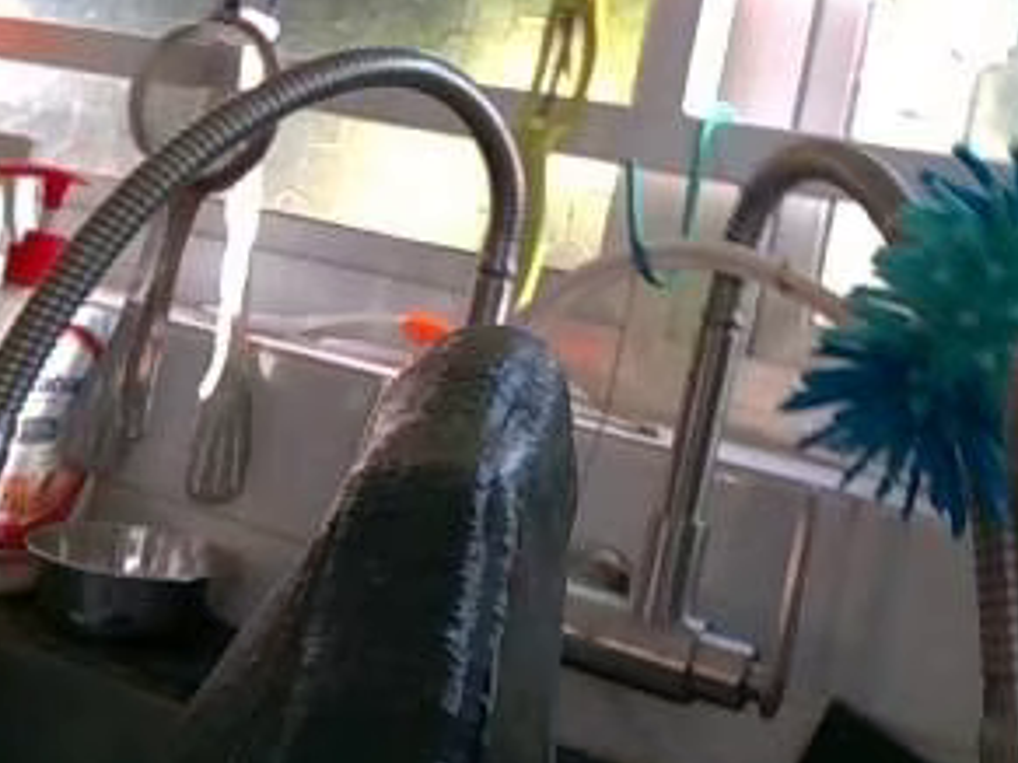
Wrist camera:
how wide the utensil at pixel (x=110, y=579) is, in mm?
72
